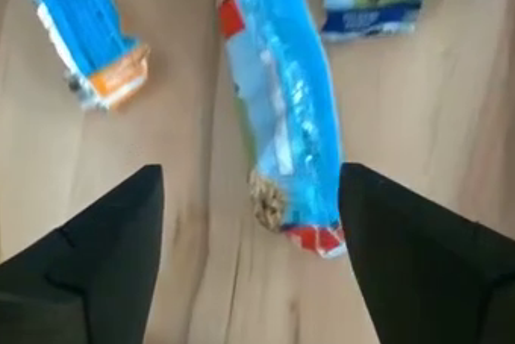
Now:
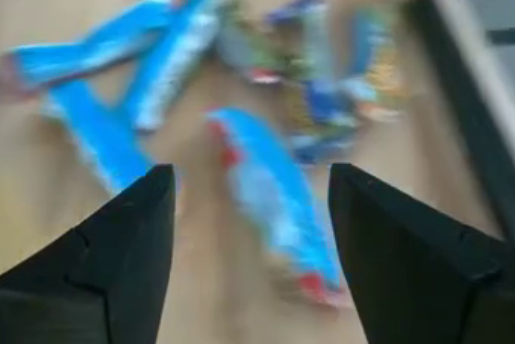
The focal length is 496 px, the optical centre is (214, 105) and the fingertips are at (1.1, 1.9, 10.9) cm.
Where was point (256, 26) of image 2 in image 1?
out of view
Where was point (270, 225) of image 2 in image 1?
[267, 141]
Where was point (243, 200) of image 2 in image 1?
[239, 85]
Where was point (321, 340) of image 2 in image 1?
[300, 276]
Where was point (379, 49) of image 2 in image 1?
out of view
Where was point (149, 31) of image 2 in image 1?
out of view
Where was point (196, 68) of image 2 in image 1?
out of view
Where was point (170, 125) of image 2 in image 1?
out of view
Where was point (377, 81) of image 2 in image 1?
out of view
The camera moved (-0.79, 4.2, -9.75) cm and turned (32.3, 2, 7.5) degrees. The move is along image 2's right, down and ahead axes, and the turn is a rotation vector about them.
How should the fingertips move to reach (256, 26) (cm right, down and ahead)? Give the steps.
In image 1: out of view, so can't triangulate
Depth by eye ≈ 33.2 cm
Right of the camera = (x − centre x) × depth ÷ focal length = (256 − 214) × 33.2 ÷ 496 = 2.8 cm
Down from the camera = (y − centre y) × depth ÷ focal length = (26 − 105) × 33.2 ÷ 496 = -5.3 cm
From the fingertips = (right, down, depth) − fingertips = (2.8, -5.3, 33.2) − (1.1, 1.9, 10.9) = (1.7, -7.2, 22.3) cm
Between the fingers? no
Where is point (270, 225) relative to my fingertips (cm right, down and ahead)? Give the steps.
In image 1: (267, 141)
Lens distortion: small
Without the rotation = (267, 141) rotated by (-32.3, -2, -7.5) degrees = (286, 461)
Disparity in y = 461 − 225 = 236 px
Pixels from centre = 461 − 105 = 356 px
Depth = (focal length × move down − pixels from centre × move ahead) ÷ disparity = (496 × 4.2 − 356 × (-9.75)) ÷ 236 = (2083.2 − (-3471)) ÷ 236 = 5554.2 ÷ 236 = 23.5 cm
Right of the camera = (x − centre x) × depth ÷ focal length = (270 − 214) × 23.5 ÷ 496 = 2.7 cm
Down from the camera = (y − centre y) × depth ÷ focal length = (225 − 105) × 23.5 ÷ 496 = 5.7 cm
From the fingertips = (right, down, depth) − fingertips = (2.7, 5.7, 23.5) − (1.1, 1.9, 10.9) = (1.6, 3.8, 12.6) cm
Between the fingers? no
